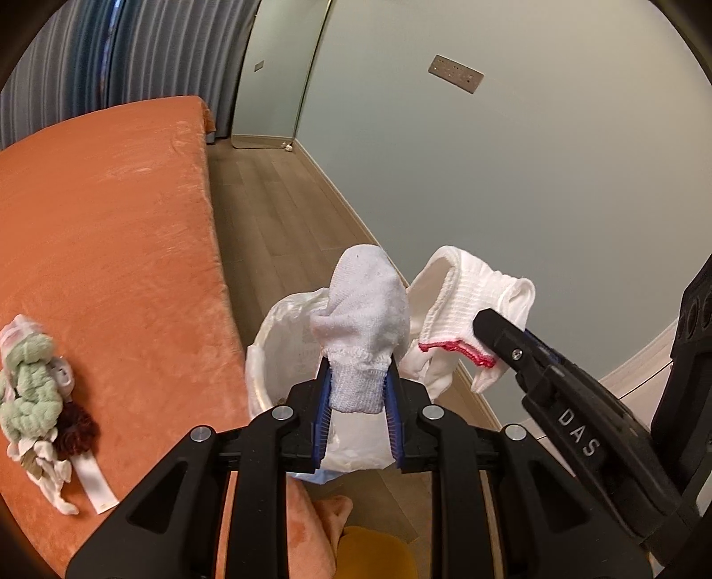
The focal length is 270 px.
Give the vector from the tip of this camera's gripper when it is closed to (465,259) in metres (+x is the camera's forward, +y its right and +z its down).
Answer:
(0.012, 0.060, -0.051)

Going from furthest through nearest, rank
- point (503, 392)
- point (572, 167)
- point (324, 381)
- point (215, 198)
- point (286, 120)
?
point (286, 120) > point (215, 198) > point (503, 392) > point (572, 167) > point (324, 381)

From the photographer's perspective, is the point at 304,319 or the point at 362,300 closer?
the point at 362,300

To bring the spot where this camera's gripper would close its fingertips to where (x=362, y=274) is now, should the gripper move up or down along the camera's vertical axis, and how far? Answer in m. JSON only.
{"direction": "up", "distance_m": 0.041}

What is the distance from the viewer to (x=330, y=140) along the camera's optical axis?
4.793 ft

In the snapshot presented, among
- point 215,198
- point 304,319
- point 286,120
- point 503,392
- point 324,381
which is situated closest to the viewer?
point 324,381

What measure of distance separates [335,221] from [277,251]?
0.41m

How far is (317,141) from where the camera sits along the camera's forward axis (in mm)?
1583

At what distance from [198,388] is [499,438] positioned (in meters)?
0.33

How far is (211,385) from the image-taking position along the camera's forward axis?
28.7 cm

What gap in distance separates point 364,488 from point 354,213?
1236 mm

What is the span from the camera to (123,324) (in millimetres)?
275

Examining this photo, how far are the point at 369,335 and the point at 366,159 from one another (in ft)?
4.34

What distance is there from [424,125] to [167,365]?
1.11 metres

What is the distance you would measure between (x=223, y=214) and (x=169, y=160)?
0.65 meters

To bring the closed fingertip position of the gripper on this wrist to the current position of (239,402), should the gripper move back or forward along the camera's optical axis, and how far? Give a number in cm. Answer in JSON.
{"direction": "forward", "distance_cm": 15.9}

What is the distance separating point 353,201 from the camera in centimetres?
139.9

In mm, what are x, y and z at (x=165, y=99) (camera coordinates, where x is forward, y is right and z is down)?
(815, -905, -893)

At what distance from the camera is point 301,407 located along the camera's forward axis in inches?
3.28

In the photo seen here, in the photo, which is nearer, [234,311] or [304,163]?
[234,311]

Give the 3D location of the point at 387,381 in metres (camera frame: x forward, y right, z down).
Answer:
(0.094, 0.011, 0.033)

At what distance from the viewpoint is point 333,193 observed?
1507 mm

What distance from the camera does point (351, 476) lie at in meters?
0.67

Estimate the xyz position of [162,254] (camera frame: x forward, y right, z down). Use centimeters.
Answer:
(37.0, -32.5, -5.8)

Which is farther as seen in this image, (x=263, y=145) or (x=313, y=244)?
(x=263, y=145)

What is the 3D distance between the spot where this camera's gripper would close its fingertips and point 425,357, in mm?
41

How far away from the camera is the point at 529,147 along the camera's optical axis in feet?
2.05
